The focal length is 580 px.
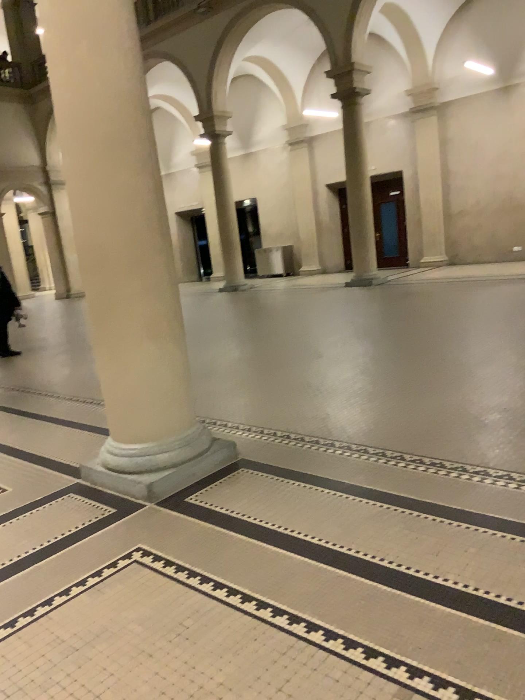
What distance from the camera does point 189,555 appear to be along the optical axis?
265cm

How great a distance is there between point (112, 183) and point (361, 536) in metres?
2.22

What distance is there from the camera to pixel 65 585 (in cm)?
251

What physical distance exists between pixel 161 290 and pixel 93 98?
1075mm

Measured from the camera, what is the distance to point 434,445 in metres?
3.60

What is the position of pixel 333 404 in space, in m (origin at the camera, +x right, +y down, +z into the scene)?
(0.57, 0.49, 4.61)

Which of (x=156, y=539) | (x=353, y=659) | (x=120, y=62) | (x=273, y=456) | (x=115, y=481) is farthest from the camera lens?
(x=273, y=456)

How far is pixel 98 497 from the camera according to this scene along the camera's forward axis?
11.0 ft

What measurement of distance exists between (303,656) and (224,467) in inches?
69.5

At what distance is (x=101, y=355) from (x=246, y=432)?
1.32 metres

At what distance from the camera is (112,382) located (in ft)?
11.2

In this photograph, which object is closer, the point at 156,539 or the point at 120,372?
the point at 156,539

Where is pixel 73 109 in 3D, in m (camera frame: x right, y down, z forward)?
(-1.00, -1.25, 3.12)

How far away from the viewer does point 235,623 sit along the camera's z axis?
7.01 feet

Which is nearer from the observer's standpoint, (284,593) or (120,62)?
(284,593)

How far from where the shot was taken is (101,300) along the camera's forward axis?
10.8ft

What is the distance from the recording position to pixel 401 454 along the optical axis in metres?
3.53

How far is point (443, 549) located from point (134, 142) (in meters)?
2.56

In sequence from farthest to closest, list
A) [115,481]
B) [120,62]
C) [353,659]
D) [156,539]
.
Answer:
[115,481], [120,62], [156,539], [353,659]

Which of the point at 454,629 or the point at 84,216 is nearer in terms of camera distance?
the point at 454,629

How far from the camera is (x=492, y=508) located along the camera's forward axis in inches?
108

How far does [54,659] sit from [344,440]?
7.40 ft

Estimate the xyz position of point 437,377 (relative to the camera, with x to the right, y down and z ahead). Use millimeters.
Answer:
(1497, 298, 4945)
